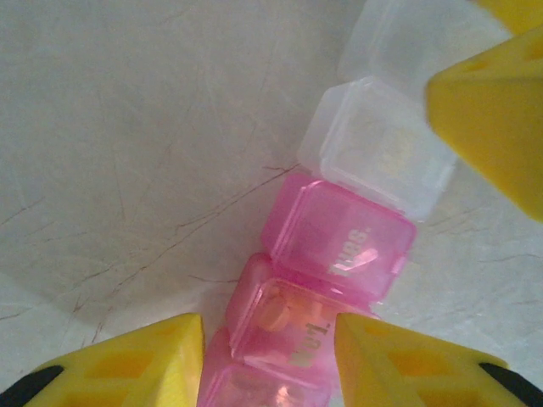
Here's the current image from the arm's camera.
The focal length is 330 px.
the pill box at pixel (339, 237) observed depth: 0.091 m
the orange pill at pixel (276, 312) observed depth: 0.093 m
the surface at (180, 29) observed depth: 0.089 m
